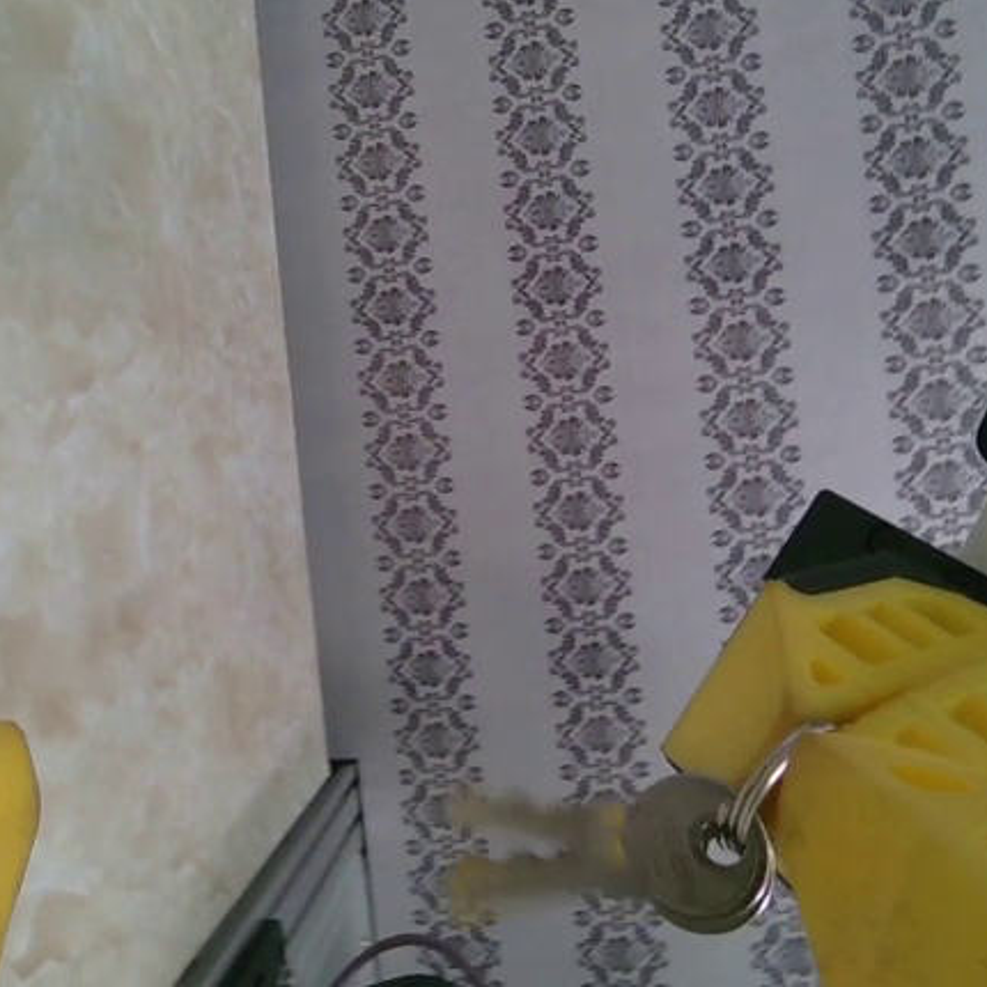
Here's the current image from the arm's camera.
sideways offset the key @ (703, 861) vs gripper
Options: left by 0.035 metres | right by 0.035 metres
right by 0.035 metres
